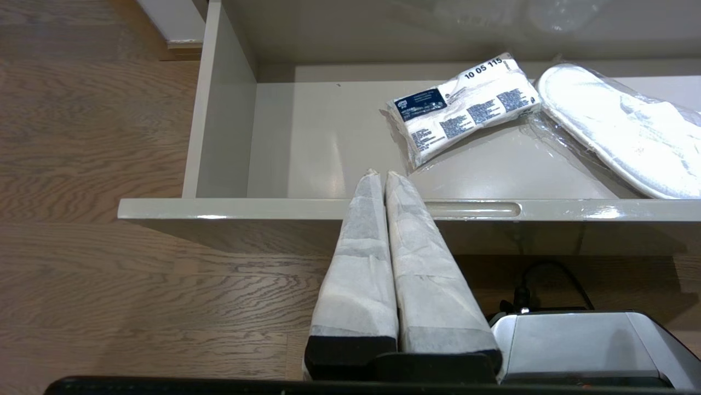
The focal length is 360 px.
[request] So which is further, the point at (528, 177) or the point at (23, 263)?
[reply] the point at (23, 263)
[request] How much more distant from the viewpoint is the point at (74, 137) than the dark blue label at (420, 105) (millimetres)?
[reply] 506 mm
[request] Work out how far the point at (15, 351) is from the camera's viewpoint. (Unit: millimetres)
[reply] 903 mm
[request] The point at (18, 185) and the point at (683, 54): which of them is farther from the lens?
[reply] the point at (18, 185)
[request] How far from the point at (18, 185) is the dark blue label at (420, 105) (millimetres)?
[reply] 1158 mm
[request] Tell me the distance from the camera to the point at (636, 114). (Unit: millimetres)
[reply] 487 mm
